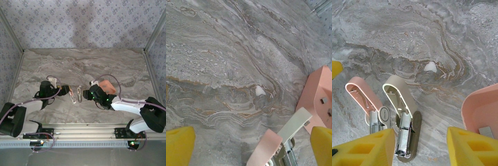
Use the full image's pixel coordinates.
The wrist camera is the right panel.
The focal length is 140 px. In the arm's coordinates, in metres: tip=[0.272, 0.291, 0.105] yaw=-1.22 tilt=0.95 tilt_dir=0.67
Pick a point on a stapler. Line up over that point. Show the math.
Stapler: pixel (401, 114)
Where the gripper would land: (450, 139)
Offset right in the picture ≈ -0.054 m
Offset up in the picture ≈ 0.032 m
Picture right, in the arm's axes = (cos(yaw), sin(yaw)) = (cos(-1.22), sin(-1.22)) = (0.344, -0.939)
Picture up, in the arm's axes = (-sin(yaw), cos(yaw)) = (0.939, 0.344)
Move = offset right · picture right + offset up · picture up = -0.054 · (0.344, -0.939) + 0.032 · (0.939, 0.344) = (0.011, 0.062) m
Target = tip + move = (0.272, 0.291) + (0.011, 0.062) = (0.283, 0.353) m
Distance to move = √(0.011² + 0.062²) = 0.063 m
Already lined up (within 0.02 m)? 0.063 ≥ 0.02, so no
